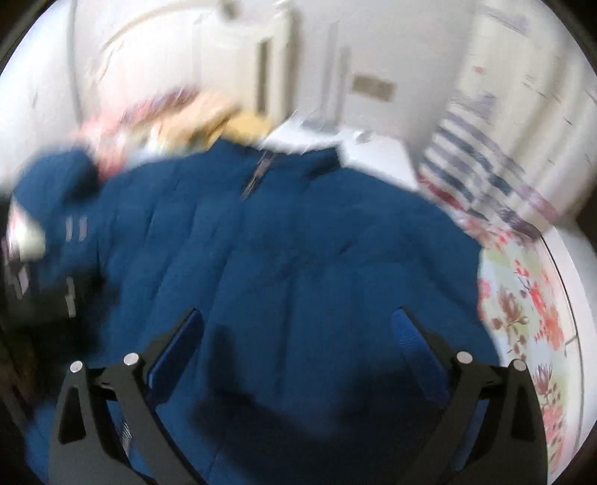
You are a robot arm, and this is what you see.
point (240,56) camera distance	71.9 cm
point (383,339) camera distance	14.5 cm
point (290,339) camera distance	14.6 cm
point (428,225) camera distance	22.2 cm
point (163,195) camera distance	24.5 cm
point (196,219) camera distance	22.1 cm
